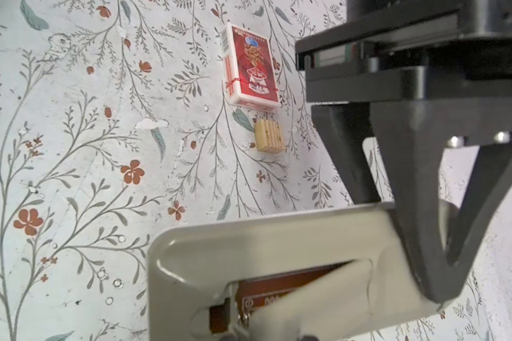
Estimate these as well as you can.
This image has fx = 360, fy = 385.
How long would the red printed card box seen at (250, 70) be if I held it up to a ruler? Reply in plain English. It's about 0.092m long.
I'd like to know which is nearer the camera: the battery cover seen at (295, 317) or the small tan wooden block seen at (270, 136). Reply in plain English. That's the battery cover.
Which is closer to the camera if you compare the red printed card box seen at (250, 70) and the remote control seen at (261, 268)? Reply in plain English. The remote control is nearer.
